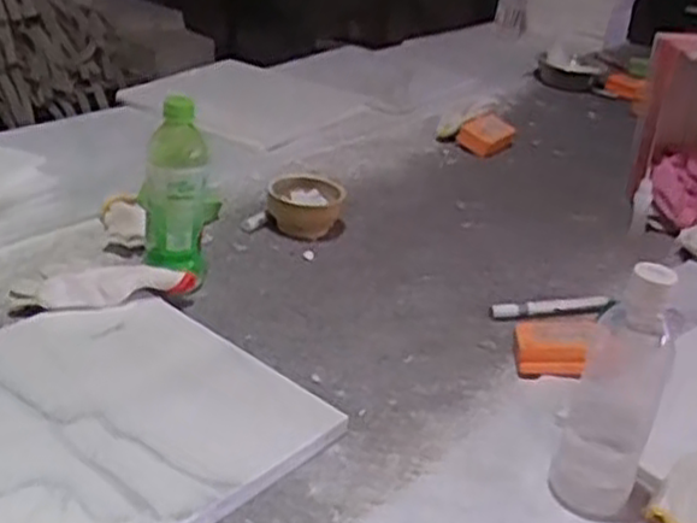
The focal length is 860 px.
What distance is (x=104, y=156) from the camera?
4.268ft

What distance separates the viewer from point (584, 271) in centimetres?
107.2

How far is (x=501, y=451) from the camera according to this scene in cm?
75.3

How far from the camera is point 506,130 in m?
1.52

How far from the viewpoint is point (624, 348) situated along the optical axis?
843 mm

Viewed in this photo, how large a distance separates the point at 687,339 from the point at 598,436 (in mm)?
263

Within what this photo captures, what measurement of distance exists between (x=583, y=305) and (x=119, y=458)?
0.57 metres

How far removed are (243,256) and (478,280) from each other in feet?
0.94

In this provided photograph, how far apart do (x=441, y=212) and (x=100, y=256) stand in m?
0.47

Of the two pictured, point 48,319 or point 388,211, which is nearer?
point 48,319

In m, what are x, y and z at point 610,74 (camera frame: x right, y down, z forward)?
(0.642, -0.458, 2.123)

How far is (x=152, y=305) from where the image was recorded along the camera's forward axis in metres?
0.87

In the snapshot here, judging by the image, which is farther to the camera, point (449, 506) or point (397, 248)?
point (397, 248)

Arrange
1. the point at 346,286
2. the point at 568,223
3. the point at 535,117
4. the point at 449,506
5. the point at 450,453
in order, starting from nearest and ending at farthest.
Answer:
the point at 449,506 < the point at 450,453 < the point at 346,286 < the point at 568,223 < the point at 535,117

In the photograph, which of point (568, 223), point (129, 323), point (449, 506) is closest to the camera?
point (449, 506)

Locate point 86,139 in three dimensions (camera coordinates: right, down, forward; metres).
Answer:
(-0.389, -0.181, 1.275)

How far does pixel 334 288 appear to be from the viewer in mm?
981

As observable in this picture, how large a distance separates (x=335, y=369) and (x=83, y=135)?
2.121 ft

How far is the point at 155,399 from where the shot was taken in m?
0.74

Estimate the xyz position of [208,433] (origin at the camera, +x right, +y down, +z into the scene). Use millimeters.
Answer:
(-116, 142, 716)

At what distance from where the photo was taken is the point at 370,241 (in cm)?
113.0

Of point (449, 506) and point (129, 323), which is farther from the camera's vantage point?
point (129, 323)

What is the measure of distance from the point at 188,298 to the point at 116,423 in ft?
0.80
